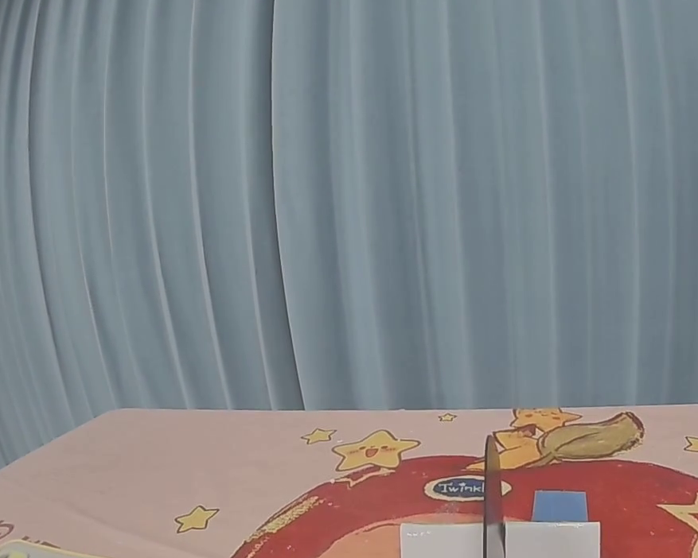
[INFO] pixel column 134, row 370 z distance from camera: 1.41 m.
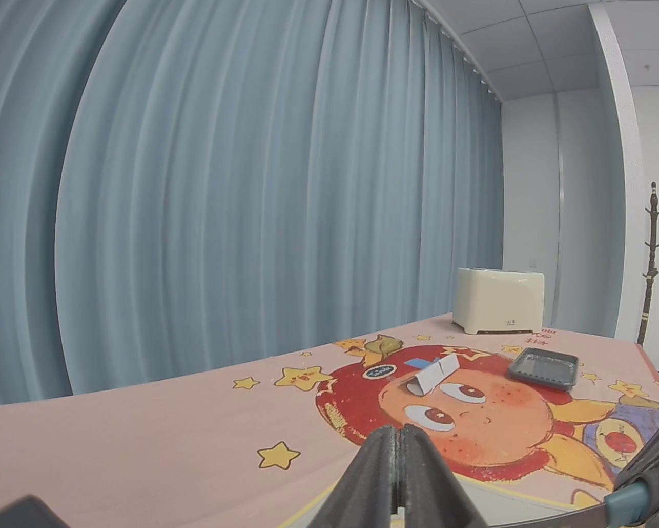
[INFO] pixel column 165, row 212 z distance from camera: 0.81 m.
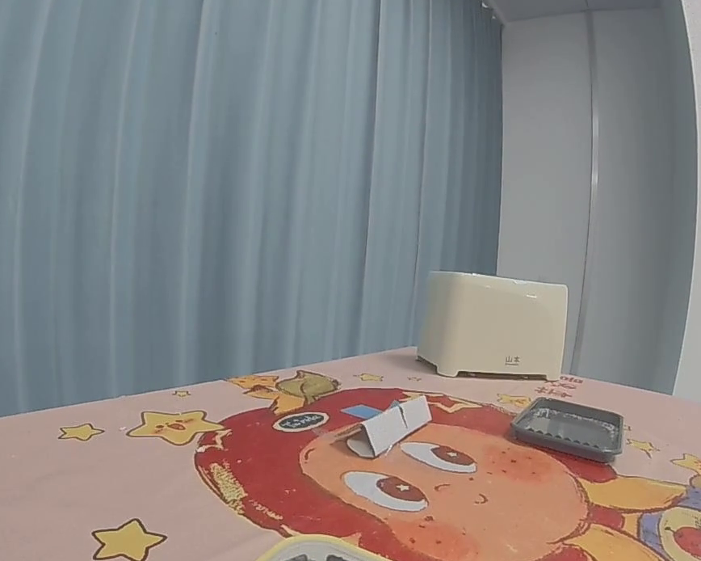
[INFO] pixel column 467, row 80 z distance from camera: 2.33 m.
